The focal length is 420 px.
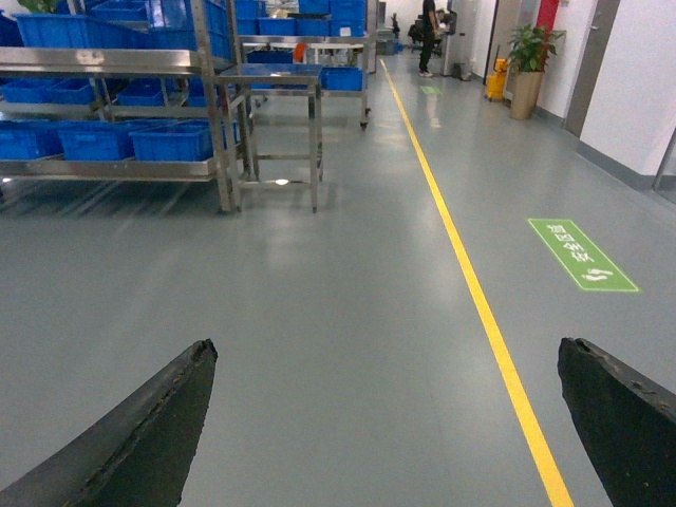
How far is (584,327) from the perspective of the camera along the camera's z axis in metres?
1.678

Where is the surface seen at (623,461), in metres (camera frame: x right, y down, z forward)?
(0.053, 0.038, 0.081)

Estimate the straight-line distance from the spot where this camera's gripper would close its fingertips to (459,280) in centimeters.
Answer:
193.8

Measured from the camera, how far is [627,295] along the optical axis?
188.6 centimetres

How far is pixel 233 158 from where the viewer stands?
2480 millimetres

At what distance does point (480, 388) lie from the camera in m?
1.404

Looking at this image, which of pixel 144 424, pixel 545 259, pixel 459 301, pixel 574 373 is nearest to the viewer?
pixel 144 424

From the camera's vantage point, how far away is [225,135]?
7.866 ft

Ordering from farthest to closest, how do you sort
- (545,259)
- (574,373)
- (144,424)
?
1. (545,259)
2. (574,373)
3. (144,424)

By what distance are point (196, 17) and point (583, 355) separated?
2.412 metres

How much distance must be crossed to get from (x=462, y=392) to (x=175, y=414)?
4.699 feet

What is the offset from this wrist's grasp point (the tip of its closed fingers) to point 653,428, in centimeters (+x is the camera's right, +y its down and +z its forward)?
(4.5, 0.6, -2.7)

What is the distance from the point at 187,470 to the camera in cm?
8.6

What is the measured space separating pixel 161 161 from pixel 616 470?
8.188ft

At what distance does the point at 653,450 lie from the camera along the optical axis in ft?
0.243

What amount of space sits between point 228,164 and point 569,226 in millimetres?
2053

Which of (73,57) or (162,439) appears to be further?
(73,57)

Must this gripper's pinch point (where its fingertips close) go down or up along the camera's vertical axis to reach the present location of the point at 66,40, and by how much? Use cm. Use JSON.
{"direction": "up", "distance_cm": 109.2}

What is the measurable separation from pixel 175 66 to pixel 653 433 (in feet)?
7.766

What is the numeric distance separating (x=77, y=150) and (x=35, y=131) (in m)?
0.261

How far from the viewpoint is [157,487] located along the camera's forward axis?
75 mm

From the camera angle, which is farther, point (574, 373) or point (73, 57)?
point (73, 57)

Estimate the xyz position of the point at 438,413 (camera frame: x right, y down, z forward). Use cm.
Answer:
(29.4, 47.1, 131.6)

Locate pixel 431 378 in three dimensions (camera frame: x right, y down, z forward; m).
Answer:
(0.296, 0.395, 1.440)

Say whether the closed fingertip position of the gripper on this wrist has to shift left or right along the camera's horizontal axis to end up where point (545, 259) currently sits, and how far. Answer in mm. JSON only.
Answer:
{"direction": "right", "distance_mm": 1014}

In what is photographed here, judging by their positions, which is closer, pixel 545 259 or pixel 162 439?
pixel 162 439

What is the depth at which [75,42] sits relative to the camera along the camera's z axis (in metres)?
2.038
